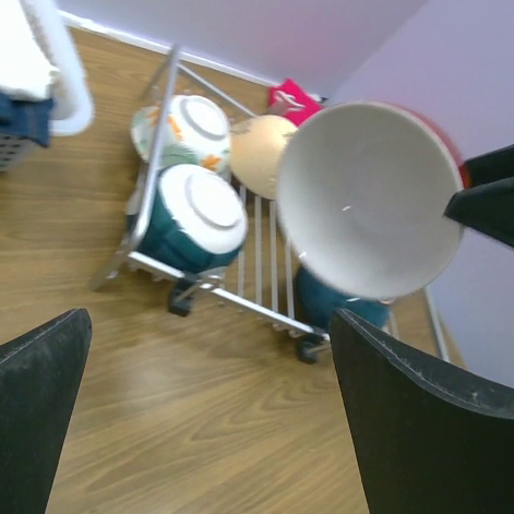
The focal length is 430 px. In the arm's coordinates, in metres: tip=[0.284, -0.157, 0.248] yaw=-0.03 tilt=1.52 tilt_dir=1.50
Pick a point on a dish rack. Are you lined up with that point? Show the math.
Dish rack: at (257, 284)
Spot straight below the gripper: (30, 451)
Gap right in the picture ≈ 0.209 m
Gap up in the picture ≈ 0.217 m
Picture right, in the arm's axes = (cos(yaw), sin(yaw)) = (cos(-0.03), sin(-0.03)) = (1.000, -0.030)
Picture up, in the arm's axes = (-sin(yaw), cos(yaw)) = (0.030, 1.000)
Move = gap right × picture right + gap up × picture up = 0.209 × (1.000, -0.030) + 0.217 × (0.030, 1.000) = (0.216, 0.211) m
Target = tip + move = (0.284, -0.157) + (0.216, 0.211) = (0.500, 0.054) m
Length of the move = √(0.216² + 0.211²) = 0.302 m
Lined up (within 0.02 m)? 0.302 ≥ 0.02, so no
